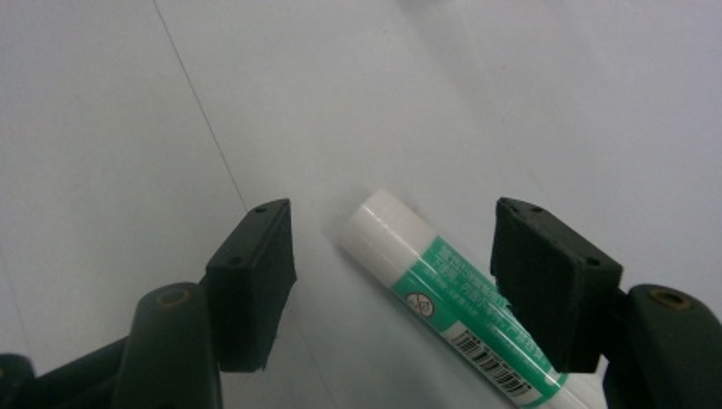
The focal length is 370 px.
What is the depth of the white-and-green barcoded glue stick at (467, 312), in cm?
12.3
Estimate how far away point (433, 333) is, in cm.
13.6
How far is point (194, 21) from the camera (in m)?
0.16
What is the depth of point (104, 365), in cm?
6.1
